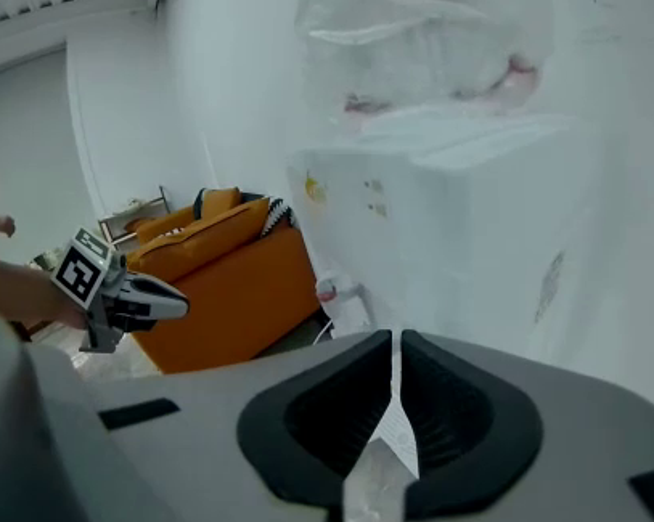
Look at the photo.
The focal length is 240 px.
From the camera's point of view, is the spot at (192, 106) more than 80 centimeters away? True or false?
True
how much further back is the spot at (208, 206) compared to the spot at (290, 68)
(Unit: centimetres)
It's 78 centimeters farther away.
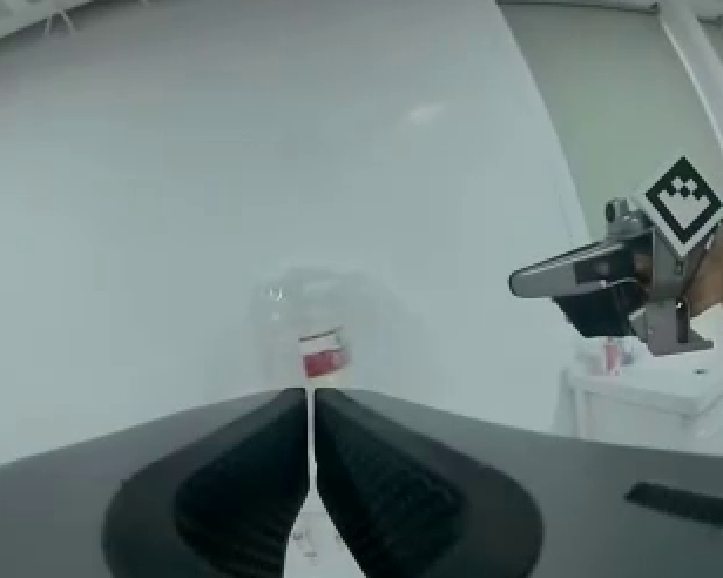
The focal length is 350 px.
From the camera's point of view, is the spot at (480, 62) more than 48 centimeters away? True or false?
True
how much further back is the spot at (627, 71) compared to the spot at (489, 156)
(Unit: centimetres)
It's 31 centimeters farther away.
